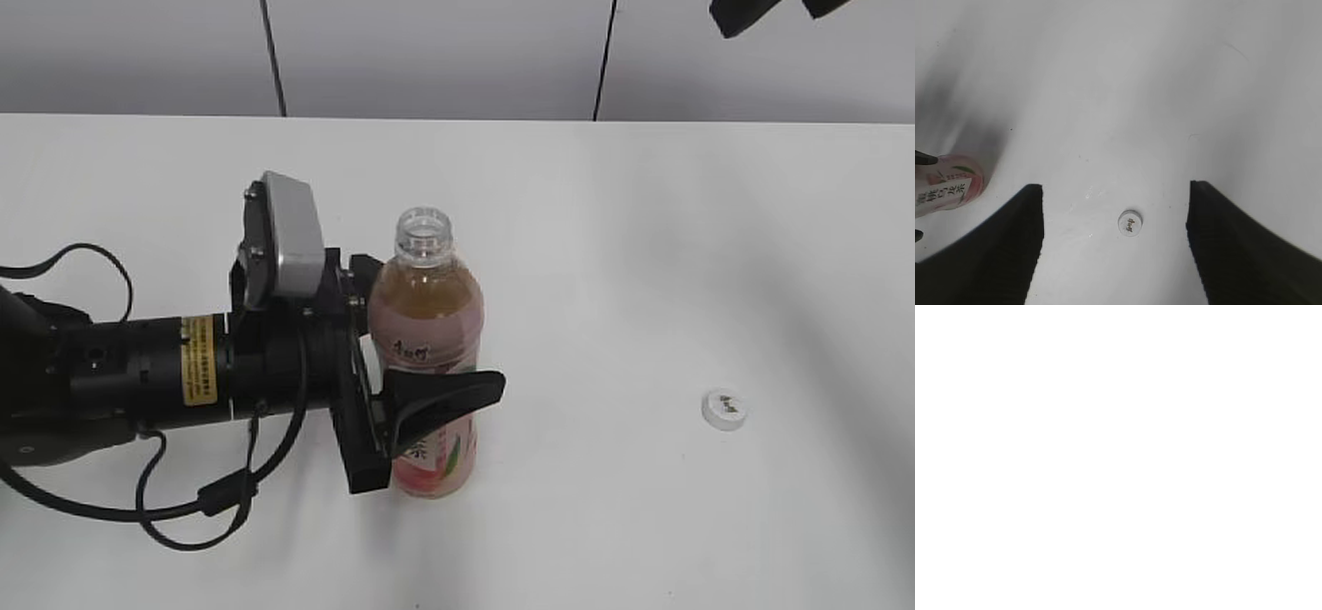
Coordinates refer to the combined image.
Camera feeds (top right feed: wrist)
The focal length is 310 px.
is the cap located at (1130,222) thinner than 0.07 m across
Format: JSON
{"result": true}
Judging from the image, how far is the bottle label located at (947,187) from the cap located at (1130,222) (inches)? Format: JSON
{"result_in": 8.2}
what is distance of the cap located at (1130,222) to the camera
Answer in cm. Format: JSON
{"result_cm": 38.7}
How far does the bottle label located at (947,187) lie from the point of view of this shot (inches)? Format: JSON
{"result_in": 12.5}
